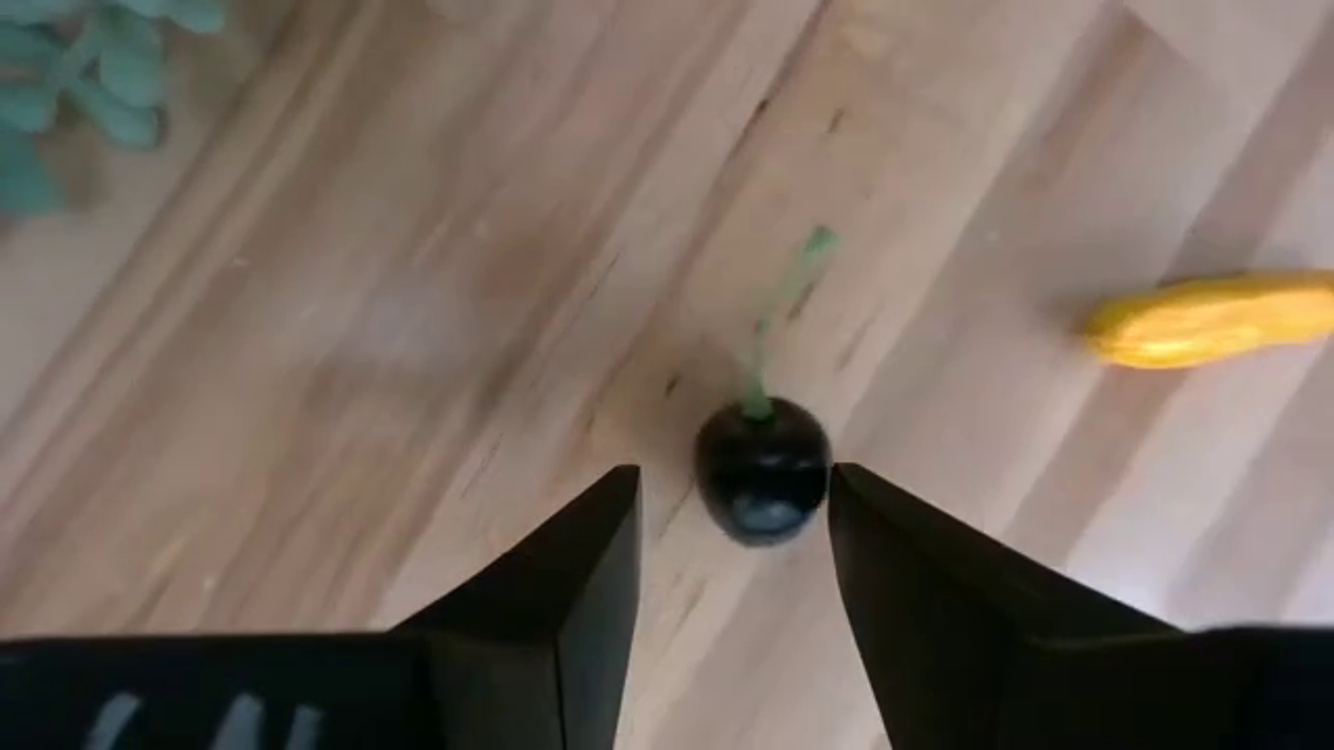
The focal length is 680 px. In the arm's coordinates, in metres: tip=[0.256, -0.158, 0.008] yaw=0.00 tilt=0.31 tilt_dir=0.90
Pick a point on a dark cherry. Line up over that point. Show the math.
Dark cherry: pixel (761, 457)
Spot straight below the gripper: (744, 490)
Offset right in the picture ~ 0.003 m
Offset up in the picture ~ 0.005 m
Picture right, in the arm's axes = (cos(yaw), sin(yaw)) = (cos(0.00), sin(0.00)) = (1.000, 0.000)
Picture up, in the arm's axes = (-sin(yaw), cos(yaw)) = (0.000, 1.000)
Move = offset right * picture right + offset up * picture up = 0.003 * (1.000, 0.000) + 0.005 * (0.000, 1.000) = (0.003, 0.005) m
New position = tip + move = (0.256, -0.158) + (0.003, 0.005) = (0.259, -0.153) m
Length of the move = sqrt(0.003**2 + 0.005**2) = 0.006 m
Lined up before moving (within 0.02 m)? 0.006 < 0.02, so yes
